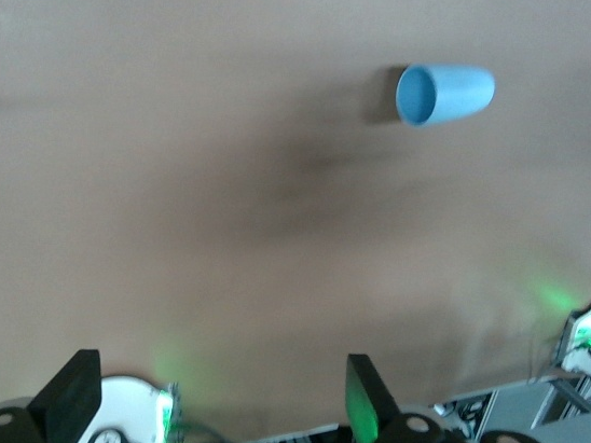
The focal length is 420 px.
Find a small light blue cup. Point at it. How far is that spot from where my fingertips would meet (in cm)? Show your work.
Where the fingertips would meet: at (224, 377), depth ≈ 16.4 cm
Small light blue cup: at (435, 93), depth ≈ 53.2 cm
Ahead = object depth - fingertip depth = 53.2 - 16.4 = 36.8 cm
Right of the fingertips ≈ 24.7 cm
Down from the fingertips ≈ -22.4 cm
Distance = √(ahead² + right² + down²) = √(36.8² + 24.7² + (-22.4)²) = 49.7 cm
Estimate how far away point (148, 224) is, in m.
0.57
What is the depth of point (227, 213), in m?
0.59
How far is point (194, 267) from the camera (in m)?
0.62
